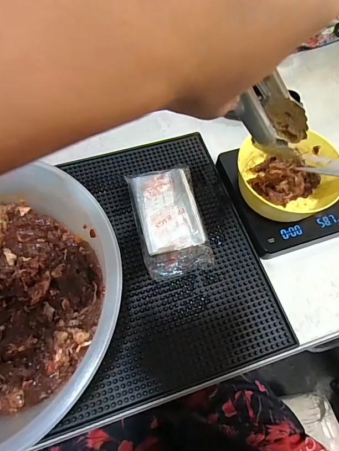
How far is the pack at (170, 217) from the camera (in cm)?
37.4
